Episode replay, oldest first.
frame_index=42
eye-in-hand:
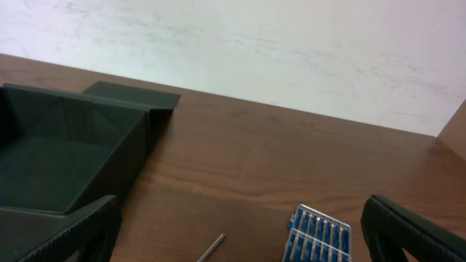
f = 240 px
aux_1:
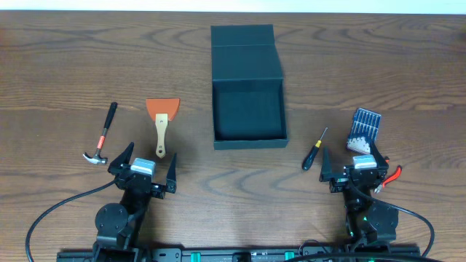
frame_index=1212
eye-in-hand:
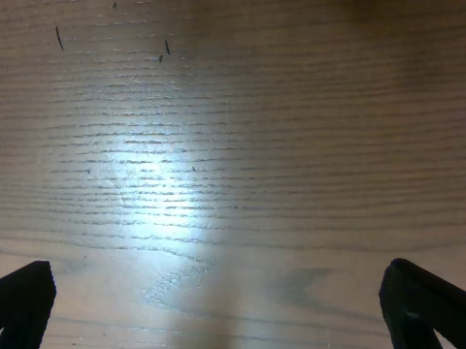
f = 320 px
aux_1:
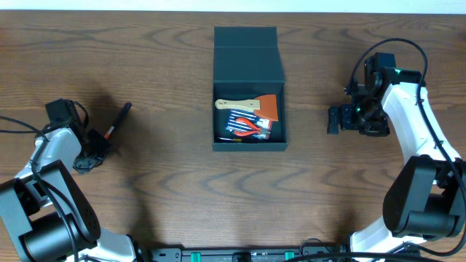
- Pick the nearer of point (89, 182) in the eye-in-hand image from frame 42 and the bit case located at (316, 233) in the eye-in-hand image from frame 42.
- point (89, 182) in the eye-in-hand image from frame 42
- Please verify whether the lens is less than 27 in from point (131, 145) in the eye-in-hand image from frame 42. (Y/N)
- Y
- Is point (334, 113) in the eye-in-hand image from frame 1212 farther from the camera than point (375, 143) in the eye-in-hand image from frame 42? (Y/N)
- N
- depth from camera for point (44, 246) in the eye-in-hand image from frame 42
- approximately 2.4 in
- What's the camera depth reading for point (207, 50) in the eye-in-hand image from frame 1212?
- approximately 5.8 in
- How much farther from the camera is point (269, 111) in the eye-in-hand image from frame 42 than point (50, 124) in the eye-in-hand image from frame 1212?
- 16.3 in
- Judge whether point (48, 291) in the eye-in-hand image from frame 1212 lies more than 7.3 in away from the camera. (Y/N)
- N
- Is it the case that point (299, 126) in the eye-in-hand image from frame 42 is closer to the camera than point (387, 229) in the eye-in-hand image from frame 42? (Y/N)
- N
